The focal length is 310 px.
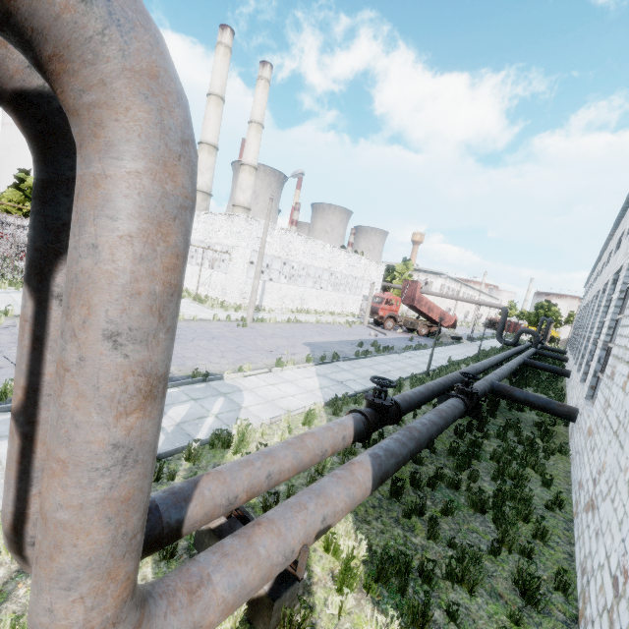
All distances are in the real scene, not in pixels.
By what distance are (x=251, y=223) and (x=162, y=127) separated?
87.4ft

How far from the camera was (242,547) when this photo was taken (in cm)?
316

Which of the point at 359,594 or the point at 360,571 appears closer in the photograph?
the point at 359,594

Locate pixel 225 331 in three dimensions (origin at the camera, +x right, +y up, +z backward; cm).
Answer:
(-506, -98, -1789)

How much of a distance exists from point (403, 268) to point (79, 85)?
2061 inches

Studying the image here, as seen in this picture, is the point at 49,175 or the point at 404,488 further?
the point at 404,488

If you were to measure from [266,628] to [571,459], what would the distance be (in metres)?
10.9

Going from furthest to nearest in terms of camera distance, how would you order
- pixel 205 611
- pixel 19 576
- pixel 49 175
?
pixel 19 576
pixel 205 611
pixel 49 175

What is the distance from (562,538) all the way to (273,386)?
325 inches

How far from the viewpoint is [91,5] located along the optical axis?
1234 mm

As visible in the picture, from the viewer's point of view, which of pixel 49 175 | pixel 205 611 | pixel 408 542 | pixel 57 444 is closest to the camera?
pixel 57 444

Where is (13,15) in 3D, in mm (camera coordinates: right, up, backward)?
(-1140, 1133, -1190)

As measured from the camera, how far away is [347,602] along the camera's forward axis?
13.1ft

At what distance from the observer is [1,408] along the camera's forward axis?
6523 millimetres

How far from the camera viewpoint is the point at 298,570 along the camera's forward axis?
3602mm

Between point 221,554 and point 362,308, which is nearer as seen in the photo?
point 221,554

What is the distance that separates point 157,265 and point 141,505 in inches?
58.6

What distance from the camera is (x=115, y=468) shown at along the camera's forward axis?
174 cm

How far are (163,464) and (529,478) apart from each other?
858cm

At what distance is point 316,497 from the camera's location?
410 cm

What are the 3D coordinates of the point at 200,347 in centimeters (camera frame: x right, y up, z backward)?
(-504, -146, -1395)

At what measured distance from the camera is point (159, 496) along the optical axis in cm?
357

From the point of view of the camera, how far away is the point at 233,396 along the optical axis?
9.64m
